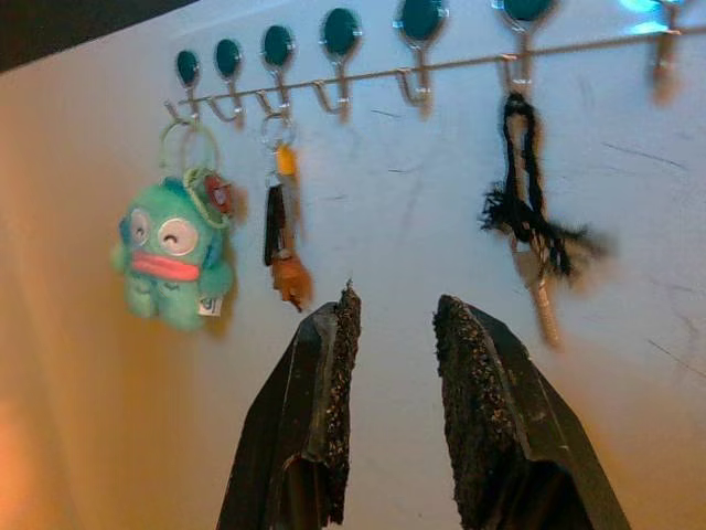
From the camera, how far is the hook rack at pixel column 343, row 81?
That's 0.191 metres.

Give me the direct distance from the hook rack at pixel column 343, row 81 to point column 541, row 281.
About 0.115 metres, straight-line.

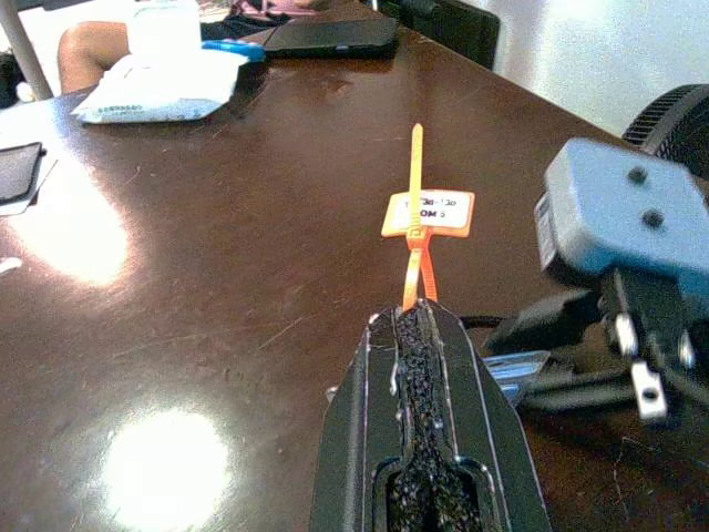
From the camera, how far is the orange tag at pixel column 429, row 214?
That's 0.123 metres.

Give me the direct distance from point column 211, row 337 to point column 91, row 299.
About 0.097 metres, straight-line.

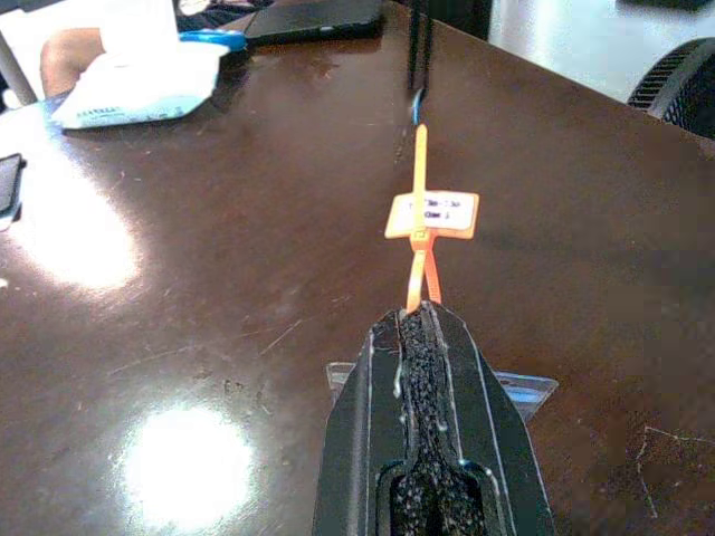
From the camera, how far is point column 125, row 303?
That's 0.301 metres.

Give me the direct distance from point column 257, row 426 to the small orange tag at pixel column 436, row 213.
About 0.170 metres, straight-line.

